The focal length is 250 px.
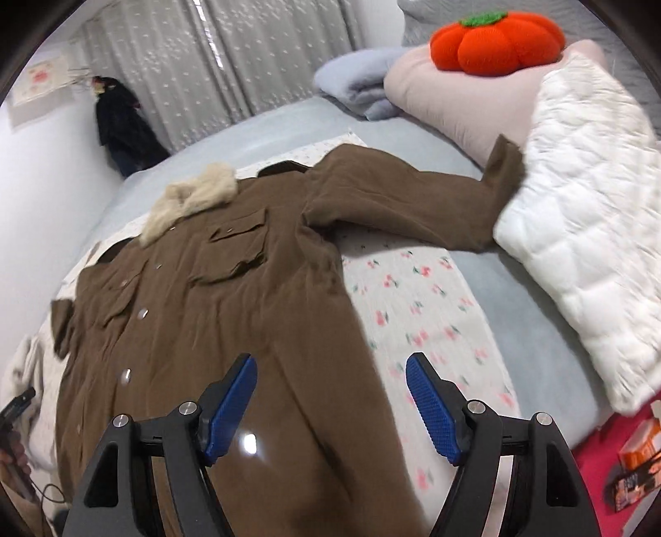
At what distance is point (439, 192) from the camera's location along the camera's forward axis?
0.285m

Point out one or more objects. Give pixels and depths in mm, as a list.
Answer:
- bed [488, 289]: 214 mm

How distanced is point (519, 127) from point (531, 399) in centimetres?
35.1

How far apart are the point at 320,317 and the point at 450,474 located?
16.1 centimetres

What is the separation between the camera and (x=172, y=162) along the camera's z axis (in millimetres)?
856

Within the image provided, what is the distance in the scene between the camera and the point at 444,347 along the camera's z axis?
19.4 cm

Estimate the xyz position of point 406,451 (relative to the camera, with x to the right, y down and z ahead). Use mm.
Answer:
(54, 122, 151)

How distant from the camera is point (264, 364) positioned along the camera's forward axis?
0.648 feet

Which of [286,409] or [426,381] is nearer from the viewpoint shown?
[426,381]

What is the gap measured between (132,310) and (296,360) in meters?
0.291

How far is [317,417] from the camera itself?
0.164 m

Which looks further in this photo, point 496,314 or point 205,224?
point 205,224

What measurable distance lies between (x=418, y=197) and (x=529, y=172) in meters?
0.141

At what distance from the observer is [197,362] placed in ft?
0.691

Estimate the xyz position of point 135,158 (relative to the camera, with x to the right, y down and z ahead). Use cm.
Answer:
(-167.5, -107.8, 149.8)

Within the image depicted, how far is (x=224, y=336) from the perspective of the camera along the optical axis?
224mm

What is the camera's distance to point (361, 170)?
306 millimetres

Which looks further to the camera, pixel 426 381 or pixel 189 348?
pixel 189 348
